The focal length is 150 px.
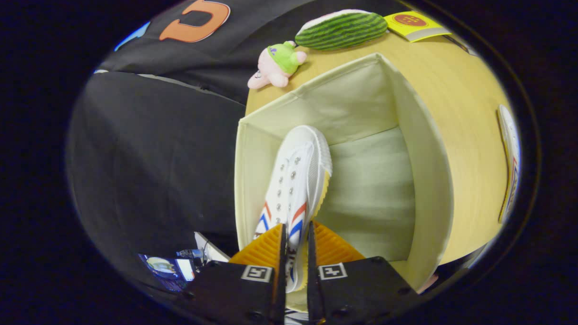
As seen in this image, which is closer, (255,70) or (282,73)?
(282,73)

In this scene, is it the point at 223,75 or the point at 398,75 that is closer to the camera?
the point at 398,75

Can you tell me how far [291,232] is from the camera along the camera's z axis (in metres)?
0.124

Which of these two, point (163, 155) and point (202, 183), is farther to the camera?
point (202, 183)

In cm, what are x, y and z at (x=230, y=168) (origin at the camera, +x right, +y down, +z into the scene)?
(-36.6, 4.4, 90.4)

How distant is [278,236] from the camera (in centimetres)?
11.6

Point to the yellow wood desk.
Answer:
(463, 132)

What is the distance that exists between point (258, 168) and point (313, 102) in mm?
127

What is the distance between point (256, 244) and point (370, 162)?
23.2cm

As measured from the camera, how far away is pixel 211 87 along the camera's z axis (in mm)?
710

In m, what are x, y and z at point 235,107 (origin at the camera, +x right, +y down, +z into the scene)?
(-0.346, -0.406, 0.892)

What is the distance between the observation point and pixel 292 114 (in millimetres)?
198

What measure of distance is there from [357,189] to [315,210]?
0.155 metres

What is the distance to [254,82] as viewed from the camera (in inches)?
18.65

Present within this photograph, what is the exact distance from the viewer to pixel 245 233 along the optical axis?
0.169 m

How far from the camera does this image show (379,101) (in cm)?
15.6

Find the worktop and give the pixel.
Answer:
(463, 112)

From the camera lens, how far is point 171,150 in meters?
0.638

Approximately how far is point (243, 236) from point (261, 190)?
80mm
